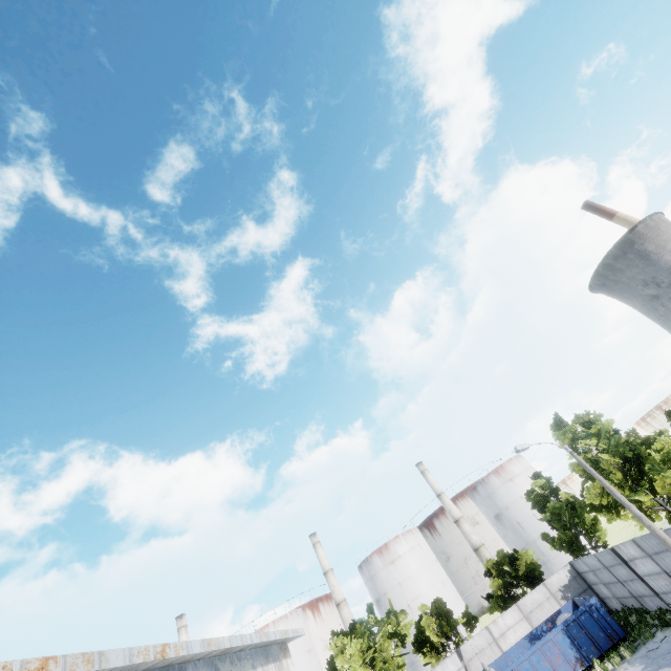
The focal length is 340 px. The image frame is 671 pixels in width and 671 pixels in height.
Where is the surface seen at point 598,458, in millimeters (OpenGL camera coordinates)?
(16549, -7763, -21141)

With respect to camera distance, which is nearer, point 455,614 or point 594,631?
point 594,631

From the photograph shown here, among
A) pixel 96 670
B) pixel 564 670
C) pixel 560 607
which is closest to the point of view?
pixel 96 670

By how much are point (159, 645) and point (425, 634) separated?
34989 millimetres

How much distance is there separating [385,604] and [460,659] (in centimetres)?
3305

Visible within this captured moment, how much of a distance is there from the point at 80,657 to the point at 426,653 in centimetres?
3383

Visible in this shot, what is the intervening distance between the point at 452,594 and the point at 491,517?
1460 centimetres

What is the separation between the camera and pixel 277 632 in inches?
339

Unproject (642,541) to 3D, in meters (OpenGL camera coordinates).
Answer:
(17.60, -11.82, -19.25)

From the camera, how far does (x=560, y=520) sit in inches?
1184

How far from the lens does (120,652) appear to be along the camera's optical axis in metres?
4.16

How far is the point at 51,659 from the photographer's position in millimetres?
3410

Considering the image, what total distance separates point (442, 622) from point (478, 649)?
300 cm

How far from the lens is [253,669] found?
295 inches

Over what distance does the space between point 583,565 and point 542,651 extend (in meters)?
9.30

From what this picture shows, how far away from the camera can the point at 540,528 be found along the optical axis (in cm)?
5450

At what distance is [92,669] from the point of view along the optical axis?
12.3 ft

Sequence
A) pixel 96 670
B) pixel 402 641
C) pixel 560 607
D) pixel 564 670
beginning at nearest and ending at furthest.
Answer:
pixel 96 670
pixel 564 670
pixel 560 607
pixel 402 641

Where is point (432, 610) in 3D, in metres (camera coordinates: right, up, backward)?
(8.52, -24.17, -29.47)

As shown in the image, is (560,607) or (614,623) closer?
(614,623)

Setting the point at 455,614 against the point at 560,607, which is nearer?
the point at 560,607

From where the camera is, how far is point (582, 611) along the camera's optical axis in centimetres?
2142

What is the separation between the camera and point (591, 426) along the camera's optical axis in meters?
22.5
